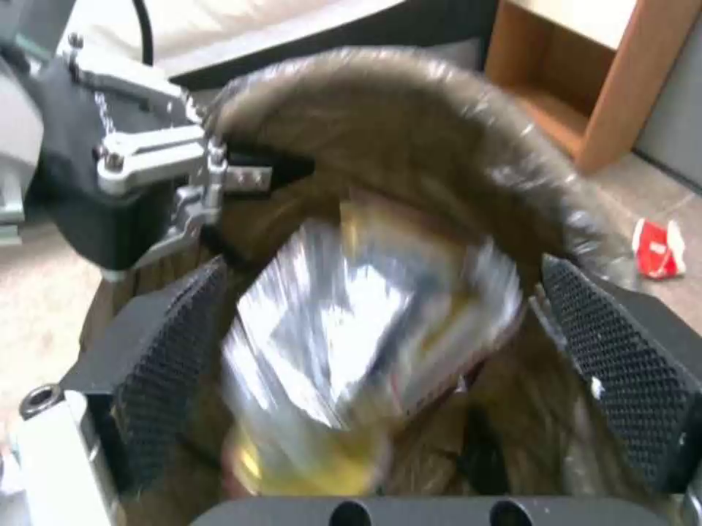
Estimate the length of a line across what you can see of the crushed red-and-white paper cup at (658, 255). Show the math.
True size ≈ 13.1 cm
Endpoints: (658, 225), (658, 279)
Size in pixels = 279 - 225 = 54 px
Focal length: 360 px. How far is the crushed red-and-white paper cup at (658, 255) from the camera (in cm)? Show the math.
Distance = focal length × true size / size in pixels = 360 × 13.1 / 54 = 87.3 cm
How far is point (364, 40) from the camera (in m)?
0.948
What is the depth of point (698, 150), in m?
1.031
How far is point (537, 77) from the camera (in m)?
1.344
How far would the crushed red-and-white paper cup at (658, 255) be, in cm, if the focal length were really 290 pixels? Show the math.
Distance = focal length × true size / size in pixels = 290 × 13.1 / 54 = 70.4 cm
